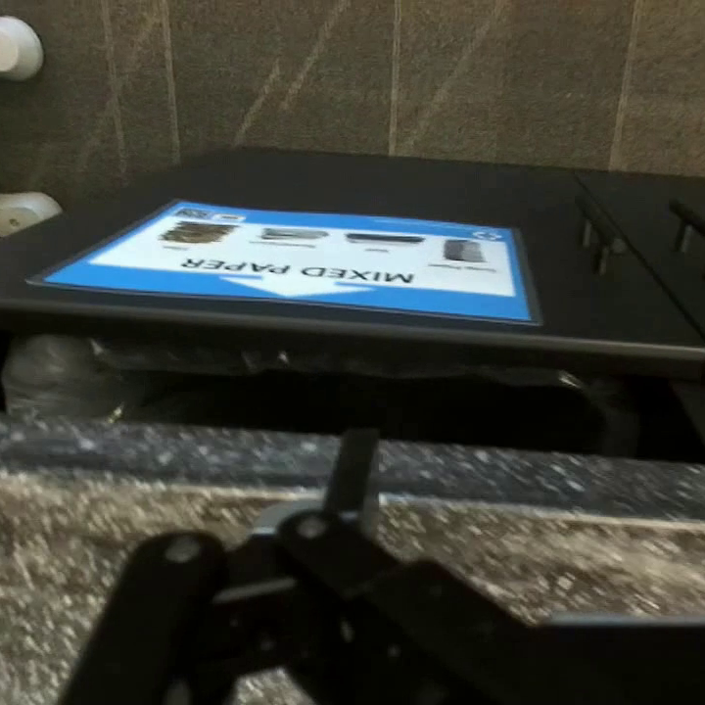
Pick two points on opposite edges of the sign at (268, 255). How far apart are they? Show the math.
Actual size ≈ 28.6 cm
Edges: (105, 243), (525, 274)
Size in the image = √((525 − 105)² + (274 − 243)²) = 421 px
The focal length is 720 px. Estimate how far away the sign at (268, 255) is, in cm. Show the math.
Depth = focal length × actual size ÷ size in the image = 720 × 28.6 ÷ 421 = 48.9 cm
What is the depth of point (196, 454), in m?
0.232
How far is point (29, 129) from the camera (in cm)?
102.2
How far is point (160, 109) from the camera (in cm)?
100.4
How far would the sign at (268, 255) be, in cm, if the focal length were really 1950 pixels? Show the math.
Depth = focal length × actual size ÷ size in the image = 1950 × 28.6 ÷ 421 = 132.5 cm
